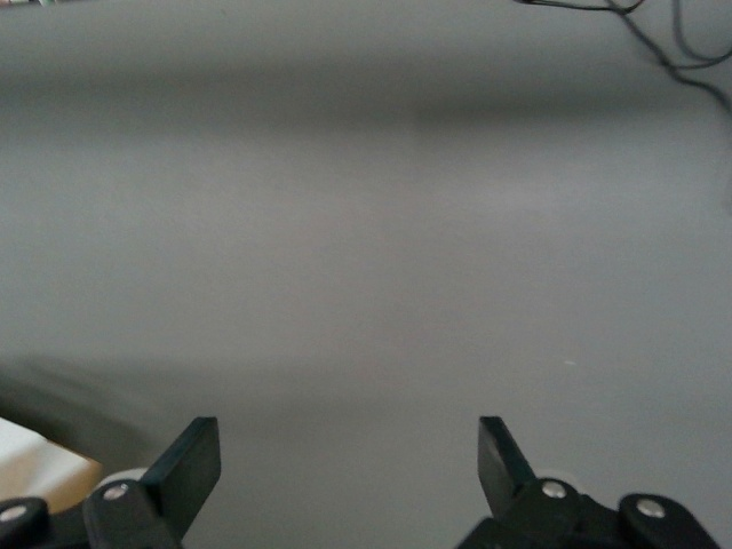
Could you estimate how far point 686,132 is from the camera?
533 mm

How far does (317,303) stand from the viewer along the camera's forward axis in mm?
608

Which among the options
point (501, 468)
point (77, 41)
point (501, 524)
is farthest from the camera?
point (77, 41)

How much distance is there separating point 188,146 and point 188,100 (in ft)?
0.208

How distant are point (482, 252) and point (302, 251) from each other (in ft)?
0.784

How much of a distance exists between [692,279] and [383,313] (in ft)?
1.280

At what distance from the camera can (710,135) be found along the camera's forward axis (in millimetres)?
530

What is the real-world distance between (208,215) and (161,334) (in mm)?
188

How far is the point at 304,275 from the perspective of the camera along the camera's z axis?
60.7cm

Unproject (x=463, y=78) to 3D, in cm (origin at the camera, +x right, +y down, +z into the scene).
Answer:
(12.0, -25.2, 56.0)

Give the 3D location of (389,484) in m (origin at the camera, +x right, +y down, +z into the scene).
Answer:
(0.029, 0.292, 0.619)

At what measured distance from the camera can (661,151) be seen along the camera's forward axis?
539mm

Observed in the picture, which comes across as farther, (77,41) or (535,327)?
(77,41)

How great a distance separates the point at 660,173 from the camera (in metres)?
0.541

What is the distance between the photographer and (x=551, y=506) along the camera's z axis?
98mm

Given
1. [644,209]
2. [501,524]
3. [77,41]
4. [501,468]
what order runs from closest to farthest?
[501,524]
[501,468]
[644,209]
[77,41]

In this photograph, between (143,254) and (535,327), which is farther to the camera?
(143,254)

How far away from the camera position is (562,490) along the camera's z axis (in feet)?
0.335

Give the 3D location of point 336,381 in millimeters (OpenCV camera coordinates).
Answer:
(-45, 146, 614)

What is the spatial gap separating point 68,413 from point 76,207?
0.314 m

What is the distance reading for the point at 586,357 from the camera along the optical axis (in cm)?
57.1

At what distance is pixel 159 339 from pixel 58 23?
0.467m

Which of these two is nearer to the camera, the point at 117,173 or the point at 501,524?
the point at 501,524
